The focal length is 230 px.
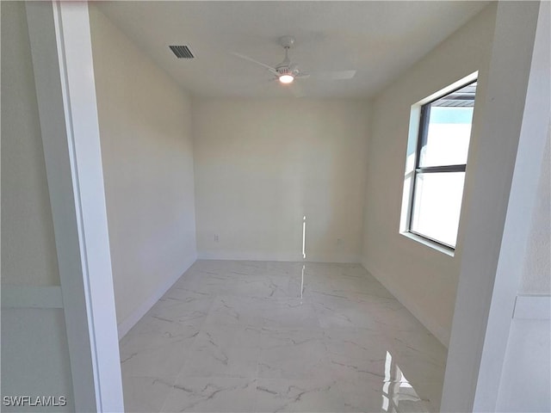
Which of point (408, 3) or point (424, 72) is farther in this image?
point (424, 72)

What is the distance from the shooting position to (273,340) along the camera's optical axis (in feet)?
6.73

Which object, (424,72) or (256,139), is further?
(256,139)

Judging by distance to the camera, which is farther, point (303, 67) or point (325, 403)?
point (303, 67)

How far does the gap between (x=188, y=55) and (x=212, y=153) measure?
1.66 metres

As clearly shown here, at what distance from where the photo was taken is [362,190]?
3.88 metres

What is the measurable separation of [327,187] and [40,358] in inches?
145

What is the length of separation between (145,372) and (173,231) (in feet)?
5.89

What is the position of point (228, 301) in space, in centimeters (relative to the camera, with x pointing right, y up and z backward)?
(-56, -113, -269)

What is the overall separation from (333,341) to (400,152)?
2275 mm

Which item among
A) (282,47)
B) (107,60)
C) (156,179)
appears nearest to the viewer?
(107,60)

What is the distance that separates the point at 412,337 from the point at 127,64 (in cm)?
372

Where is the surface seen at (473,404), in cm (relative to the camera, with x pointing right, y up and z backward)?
(72, -72, -82)

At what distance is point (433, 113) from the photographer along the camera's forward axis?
7.97 ft

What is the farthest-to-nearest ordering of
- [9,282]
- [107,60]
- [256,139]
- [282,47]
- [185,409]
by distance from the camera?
[256,139] → [282,47] → [107,60] → [185,409] → [9,282]

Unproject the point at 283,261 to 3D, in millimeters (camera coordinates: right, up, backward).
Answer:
(147, -983, -4062)

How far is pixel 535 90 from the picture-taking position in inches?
25.8

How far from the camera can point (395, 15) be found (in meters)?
1.77

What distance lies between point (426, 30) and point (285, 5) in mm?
1240

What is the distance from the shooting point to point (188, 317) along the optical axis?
2.36m

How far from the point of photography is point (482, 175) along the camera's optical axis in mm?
783

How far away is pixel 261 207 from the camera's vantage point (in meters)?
4.02

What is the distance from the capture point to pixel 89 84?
2.54 ft
